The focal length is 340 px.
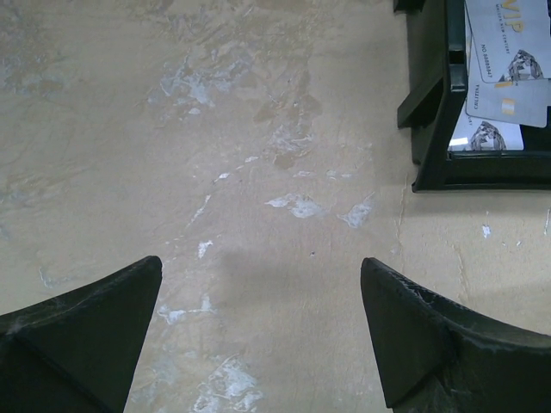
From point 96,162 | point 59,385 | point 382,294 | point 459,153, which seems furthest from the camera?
point 96,162

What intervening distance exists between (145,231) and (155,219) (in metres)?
0.01

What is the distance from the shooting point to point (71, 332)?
82 mm

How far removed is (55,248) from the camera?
231 millimetres

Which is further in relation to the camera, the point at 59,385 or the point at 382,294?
the point at 382,294

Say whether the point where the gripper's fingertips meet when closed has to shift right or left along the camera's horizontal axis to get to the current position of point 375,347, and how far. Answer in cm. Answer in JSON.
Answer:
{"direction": "right", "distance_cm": 4.4}

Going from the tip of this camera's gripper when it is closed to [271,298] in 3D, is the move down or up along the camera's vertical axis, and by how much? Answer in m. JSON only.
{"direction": "down", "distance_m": 0.034}

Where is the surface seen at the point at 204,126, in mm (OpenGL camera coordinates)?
(-54, 60, -241)

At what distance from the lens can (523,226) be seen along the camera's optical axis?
0.739ft

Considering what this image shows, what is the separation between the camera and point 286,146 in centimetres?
23.7

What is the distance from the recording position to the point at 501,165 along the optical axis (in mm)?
191

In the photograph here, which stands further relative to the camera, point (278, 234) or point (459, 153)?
point (278, 234)

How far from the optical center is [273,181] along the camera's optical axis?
234mm

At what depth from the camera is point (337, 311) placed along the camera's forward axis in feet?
0.72

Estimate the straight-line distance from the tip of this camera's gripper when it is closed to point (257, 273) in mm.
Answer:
80

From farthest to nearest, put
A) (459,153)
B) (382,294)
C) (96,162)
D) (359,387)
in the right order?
1. (96,162)
2. (359,387)
3. (459,153)
4. (382,294)

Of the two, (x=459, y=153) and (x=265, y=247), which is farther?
(x=265, y=247)

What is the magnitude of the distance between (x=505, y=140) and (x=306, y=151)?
0.434 ft

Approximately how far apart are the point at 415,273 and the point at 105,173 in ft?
0.74

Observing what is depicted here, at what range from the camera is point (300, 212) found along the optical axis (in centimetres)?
23.0

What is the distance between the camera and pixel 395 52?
245mm

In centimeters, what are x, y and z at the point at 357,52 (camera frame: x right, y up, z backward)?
(5.7, 11.6, -24.6)

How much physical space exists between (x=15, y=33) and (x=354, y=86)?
261 millimetres

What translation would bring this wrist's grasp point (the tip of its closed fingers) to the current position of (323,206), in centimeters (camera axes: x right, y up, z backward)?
(3.8, 2.7, -8.2)

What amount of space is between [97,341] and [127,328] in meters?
0.02

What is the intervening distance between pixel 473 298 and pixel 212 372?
0.589 feet

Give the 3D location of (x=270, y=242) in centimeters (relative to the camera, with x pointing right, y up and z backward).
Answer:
(-0.6, -2.2, -22.8)
